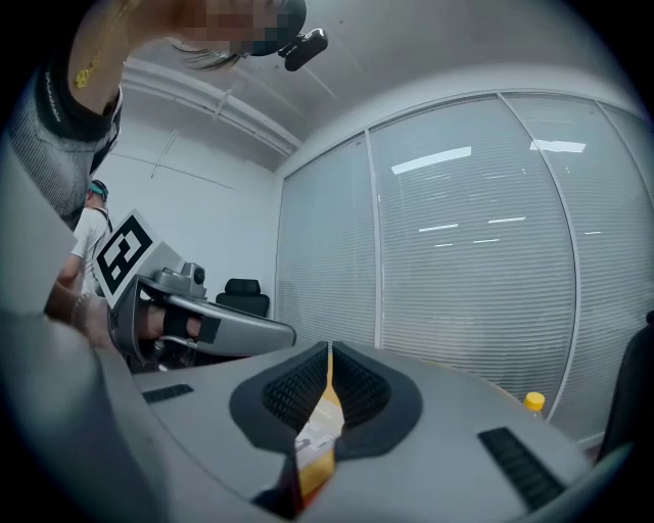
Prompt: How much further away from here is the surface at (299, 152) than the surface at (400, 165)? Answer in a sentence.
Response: The gap is 710 mm.

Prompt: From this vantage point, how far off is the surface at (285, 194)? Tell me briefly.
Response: 1624 mm.

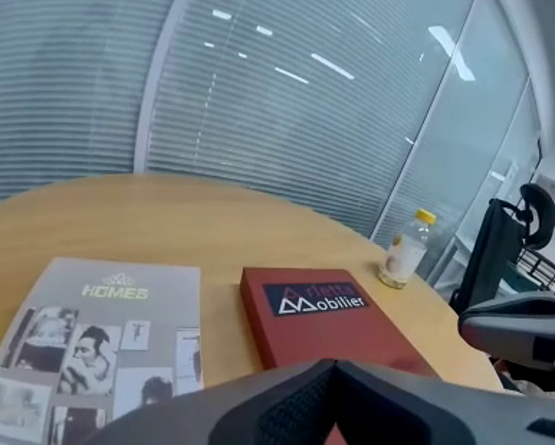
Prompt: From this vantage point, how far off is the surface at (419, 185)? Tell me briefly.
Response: 1080 mm.

